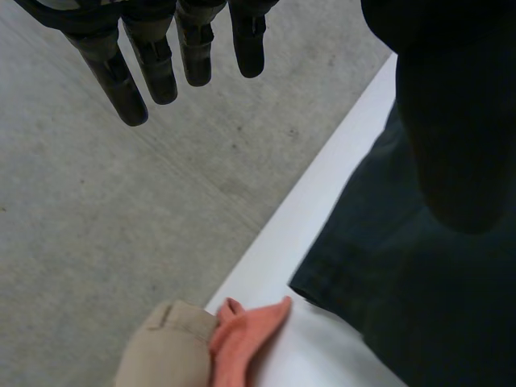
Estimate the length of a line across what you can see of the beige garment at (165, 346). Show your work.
True size: about 9.1 cm
Edge pixels: (130, 341), (208, 352)
Apparent size = sqrt((208 - 130)^2 + (352 - 341)^2) = 79 px
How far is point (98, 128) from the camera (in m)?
0.567
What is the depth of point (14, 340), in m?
0.505
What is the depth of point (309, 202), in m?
0.527
